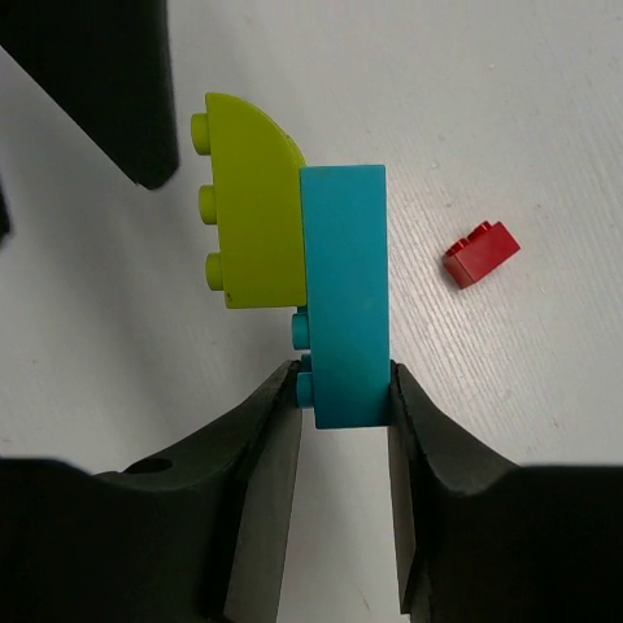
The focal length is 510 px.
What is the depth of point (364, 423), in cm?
12.8
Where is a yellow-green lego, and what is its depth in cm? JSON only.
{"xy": [251, 200], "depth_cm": 11.3}
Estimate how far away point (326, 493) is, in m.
0.289
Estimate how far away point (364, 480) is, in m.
0.290
